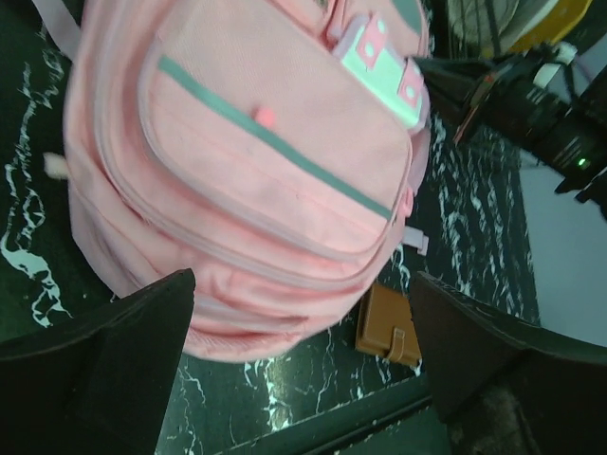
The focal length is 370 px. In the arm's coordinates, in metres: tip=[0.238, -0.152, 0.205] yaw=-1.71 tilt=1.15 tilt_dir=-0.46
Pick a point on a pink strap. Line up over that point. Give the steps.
Pink strap: pixel (64, 30)
Spot straight below the gripper: (162, 287)
Gap right in the picture: about -0.093 m
Gap up in the picture: about 0.193 m
Picture right, in the arm's axes = (cos(yaw), sin(yaw)) = (cos(-1.71), sin(-1.71)) = (-0.139, -0.990)
Picture up, in the arm's axes = (-sin(yaw), cos(yaw)) = (0.990, -0.139)
Move = gap right * picture right + gap up * picture up = -0.093 * (-0.139, -0.990) + 0.193 * (0.990, -0.139) = (0.204, 0.065) m
Goal = tip + move = (0.238, -0.152) + (0.204, 0.065) = (0.442, -0.087) m
Length of the move = sqrt(0.204^2 + 0.065^2) = 0.214 m
Already lined up (within 0.02 m)? 0.214 >= 0.02, so no
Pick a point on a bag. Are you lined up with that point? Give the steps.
Bag: pixel (248, 136)
Spot straight below the gripper: (162, 287)
Gap right in the picture: about 0.019 m
Gap up in the picture: about 0.101 m
Picture right, in the arm's axes = (cos(yaw), sin(yaw)) = (cos(-1.71), sin(-1.71)) = (-0.139, -0.990)
Picture up, in the arm's axes = (-sin(yaw), cos(yaw)) = (0.990, -0.139)
Move = gap right * picture right + gap up * picture up = 0.019 * (-0.139, -0.990) + 0.101 * (0.990, -0.139) = (0.097, -0.033) m
Goal = tip + move = (0.238, -0.152) + (0.097, -0.033) = (0.335, -0.185) m
Length of the move = sqrt(0.097^2 + (-0.033)^2) = 0.102 m
Lined up (within 0.02 m)? 0.102 >= 0.02, so no
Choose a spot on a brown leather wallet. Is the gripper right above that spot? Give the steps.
Brown leather wallet: pixel (386, 331)
Spot straight below the gripper: (162, 287)
Gap right in the picture: about 0.251 m
Gap up in the picture: about -0.043 m
Picture right, in the arm's axes = (cos(yaw), sin(yaw)) = (cos(-1.71), sin(-1.71)) = (-0.139, -0.990)
Picture up, in the arm's axes = (-sin(yaw), cos(yaw)) = (0.990, -0.139)
Move = gap right * picture right + gap up * picture up = 0.251 * (-0.139, -0.990) + (-0.043) * (0.990, -0.139) = (-0.077, -0.243) m
Goal = tip + move = (0.238, -0.152) + (-0.077, -0.243) = (0.161, -0.395) m
Length of the move = sqrt((-0.077)^2 + (-0.243)^2) = 0.255 m
Lined up (within 0.02 m)? 0.255 >= 0.02, so no
